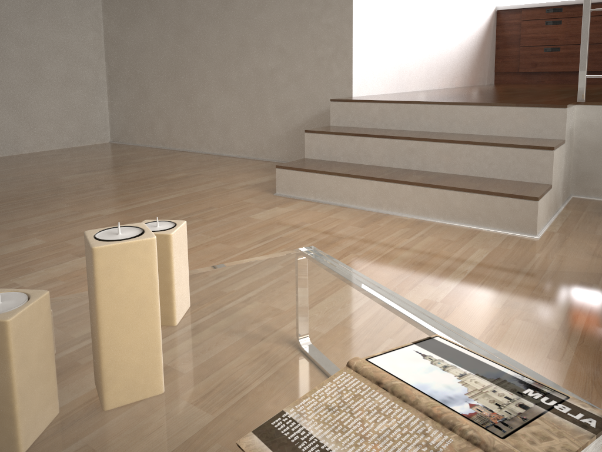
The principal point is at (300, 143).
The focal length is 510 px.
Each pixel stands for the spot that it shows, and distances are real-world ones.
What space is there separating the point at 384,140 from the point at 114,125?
2.93 metres

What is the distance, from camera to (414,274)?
1.54m

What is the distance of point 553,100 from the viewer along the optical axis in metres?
2.48

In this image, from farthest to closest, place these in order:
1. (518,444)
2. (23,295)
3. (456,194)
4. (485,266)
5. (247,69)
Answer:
(247,69), (456,194), (485,266), (23,295), (518,444)

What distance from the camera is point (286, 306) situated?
0.79 m

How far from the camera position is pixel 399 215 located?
217 centimetres

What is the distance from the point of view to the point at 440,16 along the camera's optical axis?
414 cm

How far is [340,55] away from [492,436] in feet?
9.19

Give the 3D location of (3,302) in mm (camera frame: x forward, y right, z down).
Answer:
(504, -292, 155)

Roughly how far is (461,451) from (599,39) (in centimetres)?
534

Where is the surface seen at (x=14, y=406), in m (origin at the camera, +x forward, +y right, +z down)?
(0.48, -0.27, 0.24)

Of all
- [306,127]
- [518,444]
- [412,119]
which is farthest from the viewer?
[306,127]

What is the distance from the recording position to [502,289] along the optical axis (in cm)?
143

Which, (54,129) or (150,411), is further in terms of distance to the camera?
(54,129)

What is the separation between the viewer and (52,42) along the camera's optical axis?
413 centimetres

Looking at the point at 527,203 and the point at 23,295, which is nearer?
the point at 23,295

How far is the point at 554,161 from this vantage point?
6.73 feet

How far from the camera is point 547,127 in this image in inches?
89.0

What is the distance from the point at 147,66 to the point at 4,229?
236cm

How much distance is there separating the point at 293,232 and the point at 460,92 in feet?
6.61

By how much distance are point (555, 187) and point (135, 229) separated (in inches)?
77.0

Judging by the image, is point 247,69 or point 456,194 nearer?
point 456,194

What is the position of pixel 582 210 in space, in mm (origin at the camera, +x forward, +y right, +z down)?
(2218, 1214, 288)
